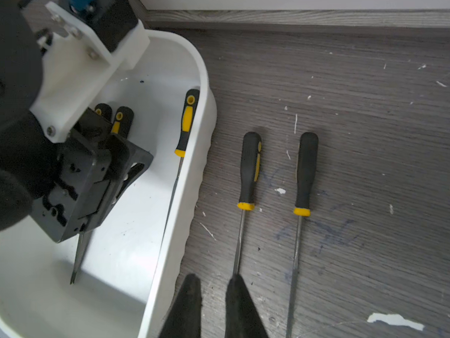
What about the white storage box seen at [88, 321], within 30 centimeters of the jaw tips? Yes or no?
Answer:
yes
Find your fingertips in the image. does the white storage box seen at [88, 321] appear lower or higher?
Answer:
lower
